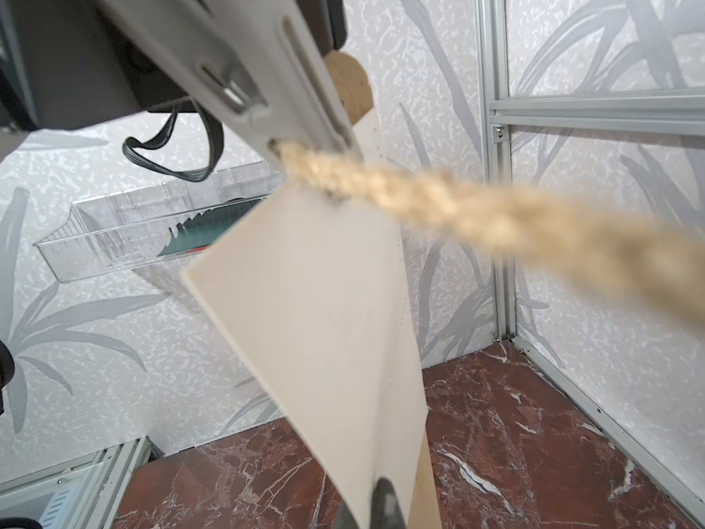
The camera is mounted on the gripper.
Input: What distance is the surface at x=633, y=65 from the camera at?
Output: about 15 in
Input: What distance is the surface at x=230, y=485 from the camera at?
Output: about 22 in
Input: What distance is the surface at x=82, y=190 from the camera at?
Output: about 22 in
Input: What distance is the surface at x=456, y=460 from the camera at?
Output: about 20 in
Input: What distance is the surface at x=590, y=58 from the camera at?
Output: about 17 in
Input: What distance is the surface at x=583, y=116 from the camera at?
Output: about 16 in
